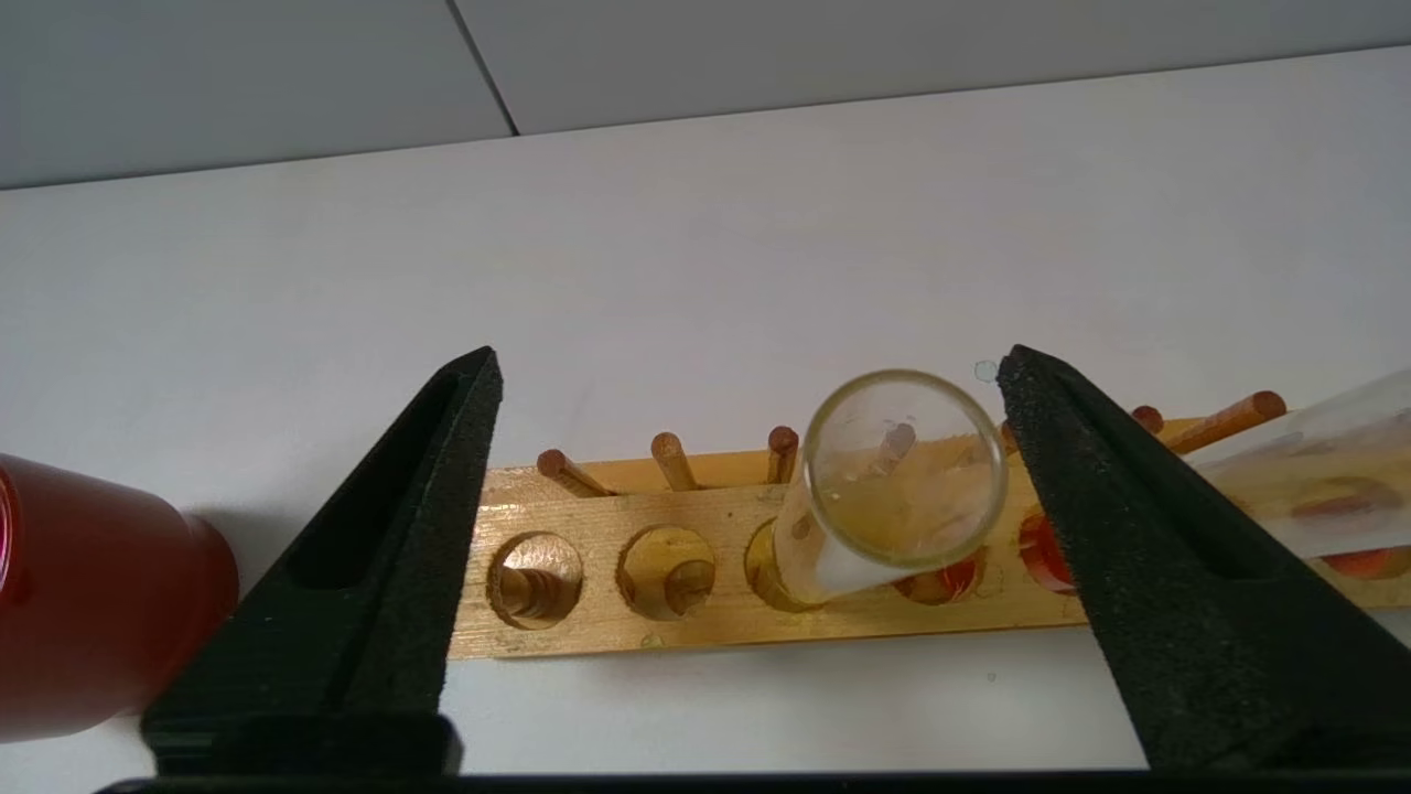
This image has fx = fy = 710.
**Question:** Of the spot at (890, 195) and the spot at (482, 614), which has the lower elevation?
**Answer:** It's the spot at (890, 195).

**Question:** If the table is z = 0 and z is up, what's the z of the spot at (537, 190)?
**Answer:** Its height is 0.0 centimetres.

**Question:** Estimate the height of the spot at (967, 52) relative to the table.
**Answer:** It's 2.2 centimetres up.

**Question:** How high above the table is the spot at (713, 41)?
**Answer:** Its height is 4.3 centimetres.

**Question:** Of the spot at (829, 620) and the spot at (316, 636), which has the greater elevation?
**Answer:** It's the spot at (316, 636).

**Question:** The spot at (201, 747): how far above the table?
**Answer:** It's 18.9 centimetres up.

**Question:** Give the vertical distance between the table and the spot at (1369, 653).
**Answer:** It's 17.8 centimetres up.

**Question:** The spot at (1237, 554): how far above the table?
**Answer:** It's 17.0 centimetres up.

